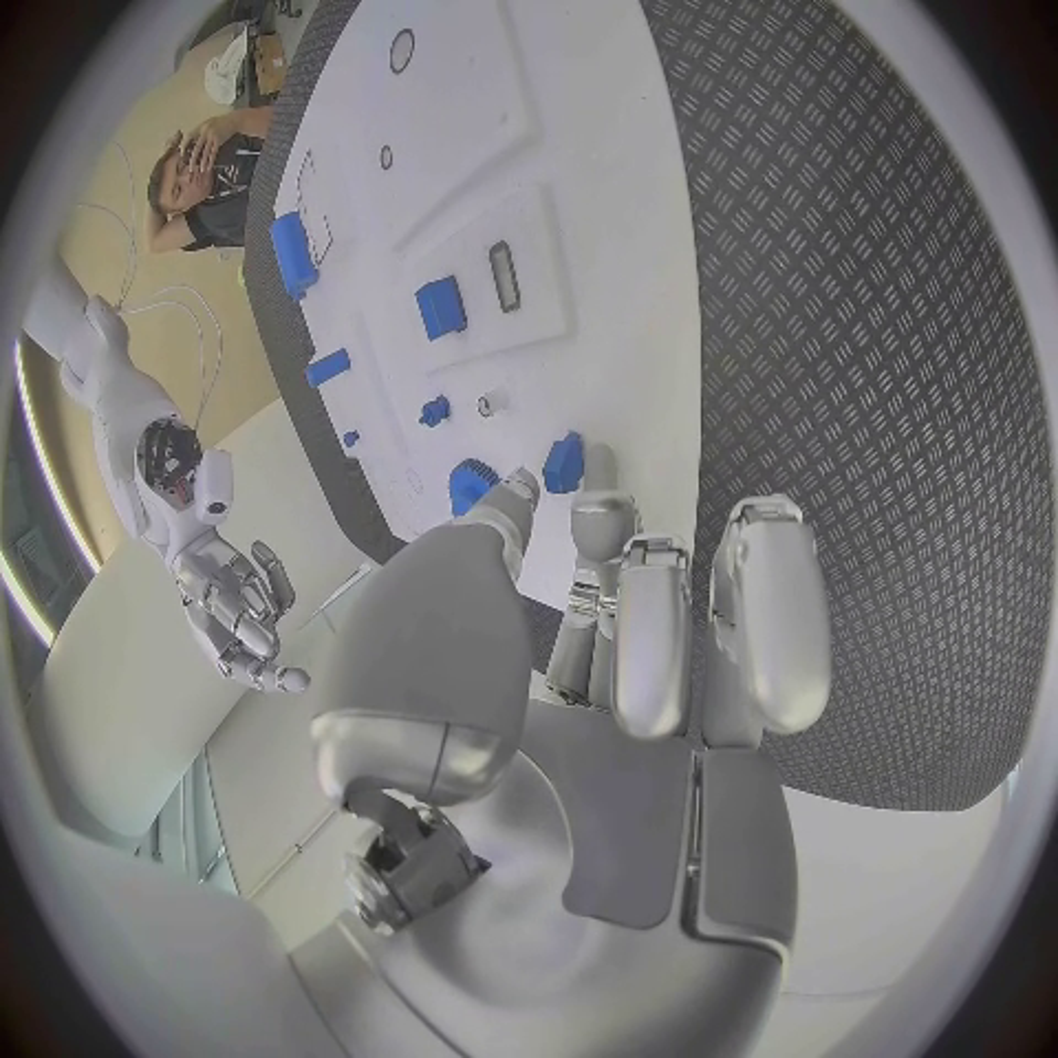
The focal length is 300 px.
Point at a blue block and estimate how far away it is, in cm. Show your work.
Position in the image: (439, 303)
Edges: (434, 283), (448, 331)
Span in pixels = √((448 - 434)² + (331 - 283)²) = 50 px
Real span ≈ 2.1 cm
Distance from the camera = focal length · real span / span in pixels = 300 · 2.1 / 50 = 12.6 cm
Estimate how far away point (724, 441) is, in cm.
10.7
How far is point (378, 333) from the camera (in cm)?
18.9
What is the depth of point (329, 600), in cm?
140.9
